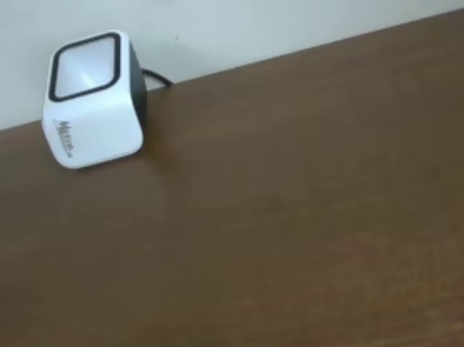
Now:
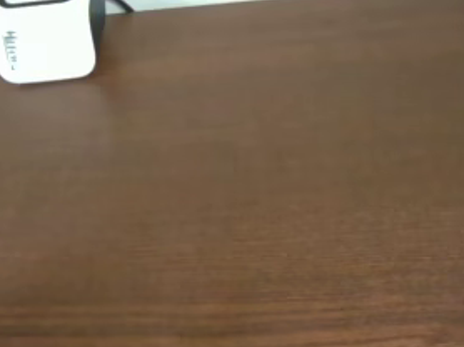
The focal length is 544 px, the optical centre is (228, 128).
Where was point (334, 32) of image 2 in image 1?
[363, 73]
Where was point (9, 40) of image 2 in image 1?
[63, 130]
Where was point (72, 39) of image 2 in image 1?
[119, 119]
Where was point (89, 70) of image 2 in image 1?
[138, 147]
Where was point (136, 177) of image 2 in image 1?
[192, 241]
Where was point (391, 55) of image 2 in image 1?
[421, 87]
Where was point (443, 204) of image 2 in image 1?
out of view
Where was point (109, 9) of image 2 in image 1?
[149, 85]
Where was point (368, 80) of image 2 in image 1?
[401, 115]
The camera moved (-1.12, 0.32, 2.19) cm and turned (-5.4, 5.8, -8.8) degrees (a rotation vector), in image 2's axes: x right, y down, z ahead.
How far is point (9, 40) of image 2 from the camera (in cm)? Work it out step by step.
In image 1: (63, 130)
Lens distortion: small
Corrected for the turn = (63, 130) rotated by (5.4, -5.8, 8.8) degrees = (5, 47)
Disparity in y = 47 - 40 = 7 px, too small to triangulate
Depth by eye ≈ 46.0 cm
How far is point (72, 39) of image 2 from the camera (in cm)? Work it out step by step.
In image 1: (119, 119)
Lens distortion: small
Corrected for the turn = (119, 119) rotated by (5.4, -5.8, 8.8) degrees = (66, 45)
Disparity in x = 66 - 72 = -6 px, too small to triangulate
Depth by eye ≈ 46.1 cm
